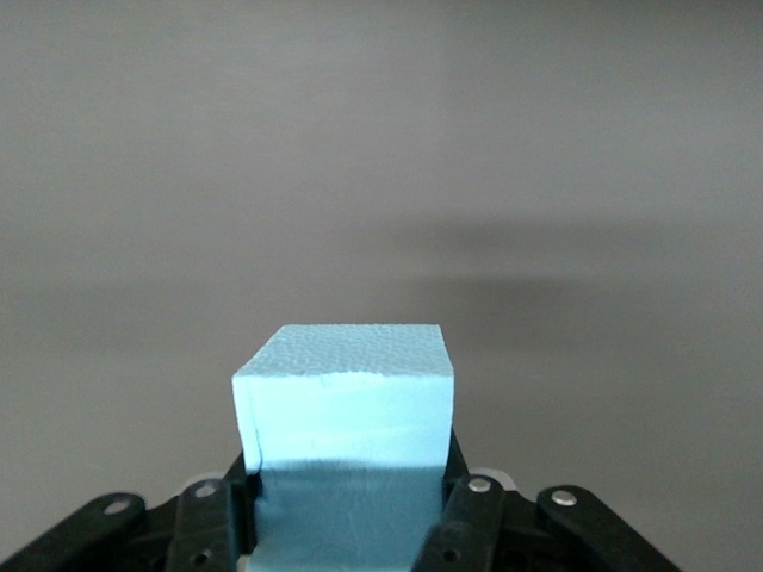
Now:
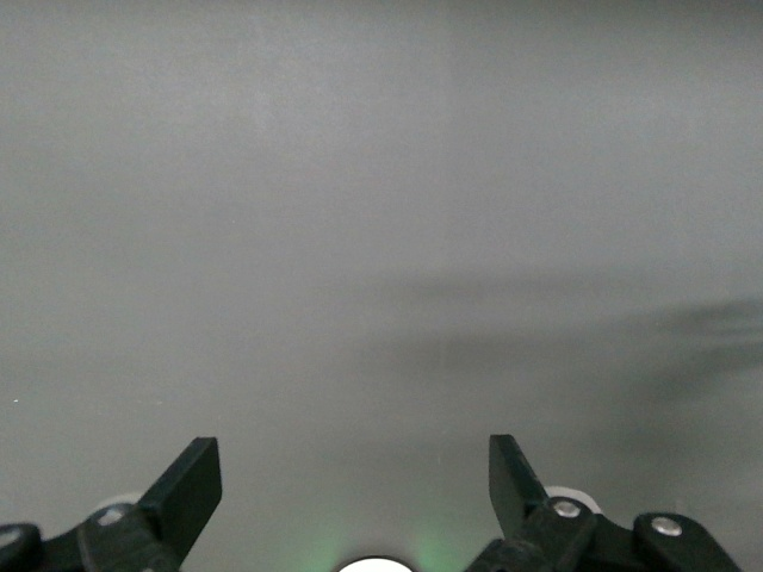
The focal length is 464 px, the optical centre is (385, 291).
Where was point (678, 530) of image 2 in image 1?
on the gripper
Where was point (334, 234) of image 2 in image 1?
[284, 281]
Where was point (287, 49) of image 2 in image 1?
[220, 46]
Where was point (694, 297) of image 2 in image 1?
[738, 373]
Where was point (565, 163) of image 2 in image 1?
[583, 204]
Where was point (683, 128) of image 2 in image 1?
[745, 162]
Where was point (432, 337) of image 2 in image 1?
hidden
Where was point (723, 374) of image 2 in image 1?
out of view
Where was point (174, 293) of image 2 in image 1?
[93, 343]
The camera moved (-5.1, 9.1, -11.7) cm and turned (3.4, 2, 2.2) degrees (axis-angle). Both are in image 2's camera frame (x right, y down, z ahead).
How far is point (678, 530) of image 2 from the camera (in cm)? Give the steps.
Same point in image 1: it moves with the camera, so can't triangulate
Depth: about 9.4 cm
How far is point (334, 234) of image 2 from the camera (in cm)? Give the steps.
Same point in image 1: (284, 281)
Lens distortion: small
With the camera's turn undone = (284, 281) rotated by (-3.4, -2, -2.2) degrees = (267, 313)
Shift in y = 313 - 234 = 79 px
Pixels from centre = 313 - 291 = 22 px
Depth = (focal length * move down - pixels from centre * move ahead) / shift = (464 * 9.1 - 22 * (-11.7)) / 79 = (4222.4 - (-257.4)) / 79 = 4479.8 / 79 = 56.7 cm
